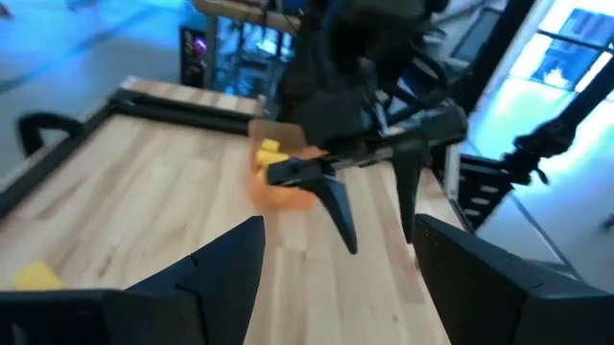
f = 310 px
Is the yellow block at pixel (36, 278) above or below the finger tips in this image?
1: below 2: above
1: below
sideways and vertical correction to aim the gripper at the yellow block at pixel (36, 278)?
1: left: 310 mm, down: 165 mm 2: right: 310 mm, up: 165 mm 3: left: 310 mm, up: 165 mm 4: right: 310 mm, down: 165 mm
1: left: 310 mm, down: 165 mm
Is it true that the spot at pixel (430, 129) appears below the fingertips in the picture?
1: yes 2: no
2: no
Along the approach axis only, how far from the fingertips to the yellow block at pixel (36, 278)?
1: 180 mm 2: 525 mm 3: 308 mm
1: 180 mm
